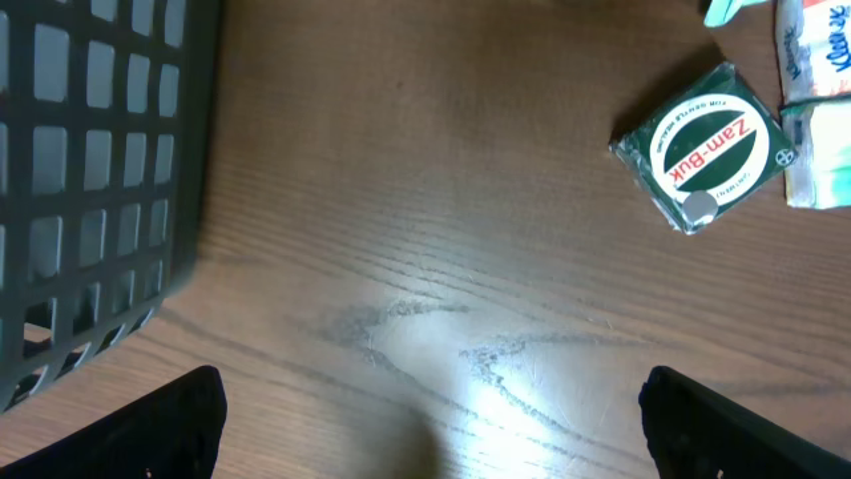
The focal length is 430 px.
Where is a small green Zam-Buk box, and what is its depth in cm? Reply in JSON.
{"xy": [710, 148], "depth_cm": 21.5}
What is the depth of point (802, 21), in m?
0.20
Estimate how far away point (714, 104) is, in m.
0.21
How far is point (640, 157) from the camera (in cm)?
22.1
